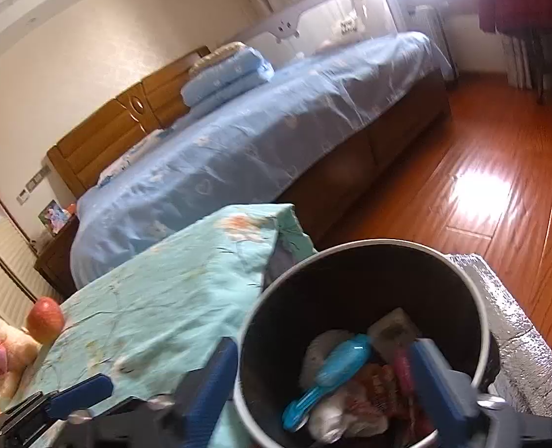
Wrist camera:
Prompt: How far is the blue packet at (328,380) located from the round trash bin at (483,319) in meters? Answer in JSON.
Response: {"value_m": 0.134}

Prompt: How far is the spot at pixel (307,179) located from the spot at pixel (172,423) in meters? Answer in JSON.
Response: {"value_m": 0.852}

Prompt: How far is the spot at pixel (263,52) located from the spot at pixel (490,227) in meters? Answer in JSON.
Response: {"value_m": 2.122}

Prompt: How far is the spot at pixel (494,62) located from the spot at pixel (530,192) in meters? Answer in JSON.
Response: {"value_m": 1.577}

